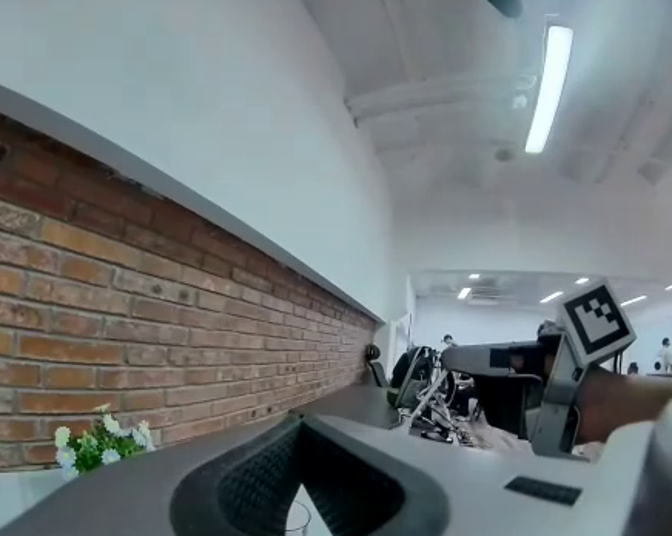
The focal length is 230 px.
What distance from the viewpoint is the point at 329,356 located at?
1449 millimetres

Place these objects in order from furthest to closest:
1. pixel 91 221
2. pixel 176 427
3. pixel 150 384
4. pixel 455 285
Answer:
pixel 455 285 > pixel 176 427 > pixel 150 384 > pixel 91 221

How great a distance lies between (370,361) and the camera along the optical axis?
2312 mm

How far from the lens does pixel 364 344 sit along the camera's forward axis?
7.377ft

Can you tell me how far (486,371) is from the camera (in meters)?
0.199

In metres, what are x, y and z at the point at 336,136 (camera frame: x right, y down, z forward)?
(0.023, -0.784, 1.332)

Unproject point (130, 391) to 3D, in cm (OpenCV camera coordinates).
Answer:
(-48.1, 28.4, 36.6)

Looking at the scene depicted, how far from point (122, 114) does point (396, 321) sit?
2842 mm

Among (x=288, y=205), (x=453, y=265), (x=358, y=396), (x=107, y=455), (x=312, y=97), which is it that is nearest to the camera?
(x=107, y=455)

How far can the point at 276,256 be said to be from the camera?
863 mm

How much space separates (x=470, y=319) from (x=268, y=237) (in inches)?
265.95

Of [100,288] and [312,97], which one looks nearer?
[100,288]

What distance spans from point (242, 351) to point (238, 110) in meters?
0.792

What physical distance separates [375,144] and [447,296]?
211.09 inches

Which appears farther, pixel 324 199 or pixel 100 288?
pixel 324 199

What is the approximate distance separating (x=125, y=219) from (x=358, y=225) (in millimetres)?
1363

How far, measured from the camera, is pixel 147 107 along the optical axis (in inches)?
13.49

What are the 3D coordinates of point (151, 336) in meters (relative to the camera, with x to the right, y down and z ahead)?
(-0.452, 0.159, 0.446)

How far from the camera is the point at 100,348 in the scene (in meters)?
0.325

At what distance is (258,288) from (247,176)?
413 millimetres

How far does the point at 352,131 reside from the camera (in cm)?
163.2

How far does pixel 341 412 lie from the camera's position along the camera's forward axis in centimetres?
109.6

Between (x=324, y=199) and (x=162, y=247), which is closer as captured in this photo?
(x=162, y=247)
